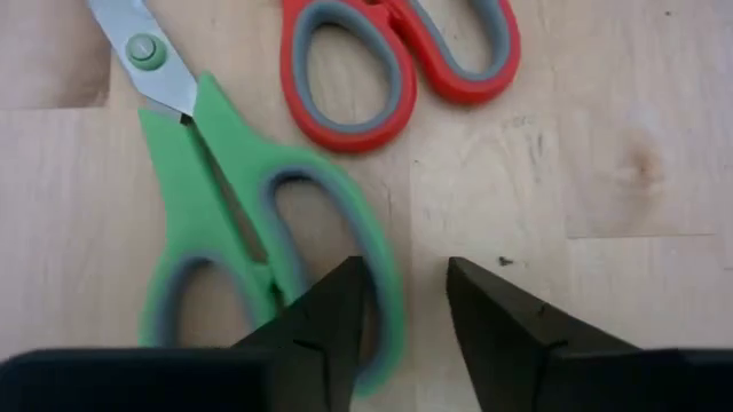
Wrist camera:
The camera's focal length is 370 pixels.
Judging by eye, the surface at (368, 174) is 10.7 centimeters from the camera.
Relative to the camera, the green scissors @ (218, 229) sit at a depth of 9.8 centimeters.
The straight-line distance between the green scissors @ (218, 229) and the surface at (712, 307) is 14.4 centimeters.
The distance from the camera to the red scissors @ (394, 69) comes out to 10.3 centimeters.
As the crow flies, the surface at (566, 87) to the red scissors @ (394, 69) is 5.3 centimeters.
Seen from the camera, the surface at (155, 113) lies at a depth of 10.1 centimeters.
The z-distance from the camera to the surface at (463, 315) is 9.0 centimeters.
